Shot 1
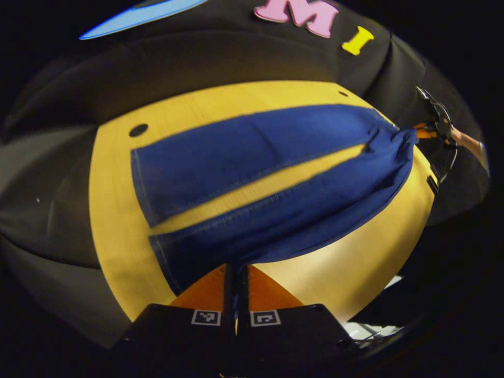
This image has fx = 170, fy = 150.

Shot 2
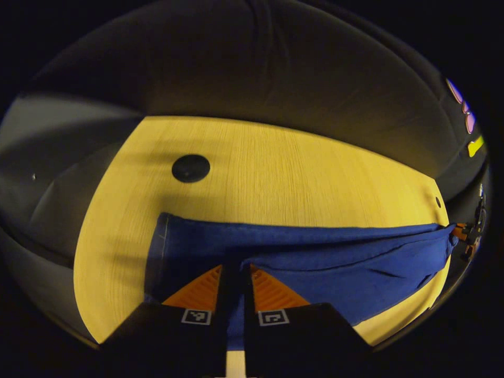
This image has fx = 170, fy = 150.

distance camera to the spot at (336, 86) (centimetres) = 16.0
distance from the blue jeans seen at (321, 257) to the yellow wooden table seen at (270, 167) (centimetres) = 14.7
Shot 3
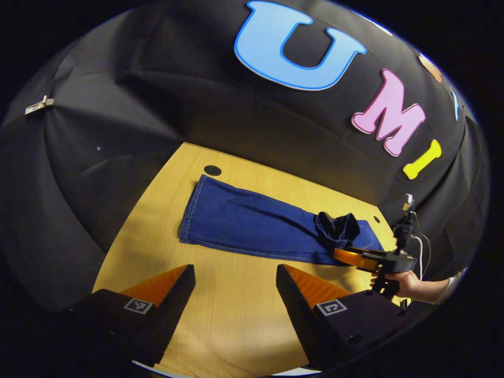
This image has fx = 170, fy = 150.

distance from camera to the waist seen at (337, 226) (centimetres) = 44.4
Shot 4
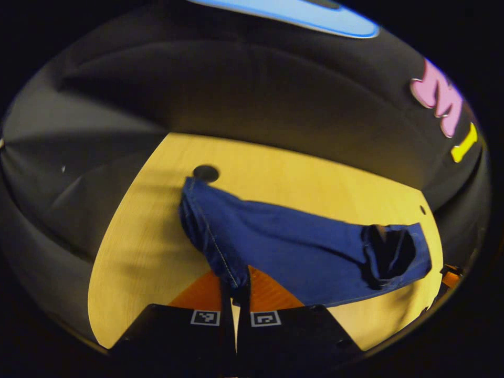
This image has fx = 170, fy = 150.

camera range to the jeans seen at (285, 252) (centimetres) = 24.3
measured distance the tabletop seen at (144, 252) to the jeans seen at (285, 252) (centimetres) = 21.6
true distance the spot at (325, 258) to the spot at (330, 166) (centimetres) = 26.3
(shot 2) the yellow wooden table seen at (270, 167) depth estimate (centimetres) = 23.2
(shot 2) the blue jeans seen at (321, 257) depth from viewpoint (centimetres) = 16.8
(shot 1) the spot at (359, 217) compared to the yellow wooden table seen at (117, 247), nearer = yellow wooden table seen at (117, 247)
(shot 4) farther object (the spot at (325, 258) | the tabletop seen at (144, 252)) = spot at (325, 258)
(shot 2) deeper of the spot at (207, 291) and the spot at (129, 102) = spot at (129, 102)
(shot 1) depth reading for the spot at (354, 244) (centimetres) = 23.4
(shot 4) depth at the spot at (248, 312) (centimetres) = 6.8
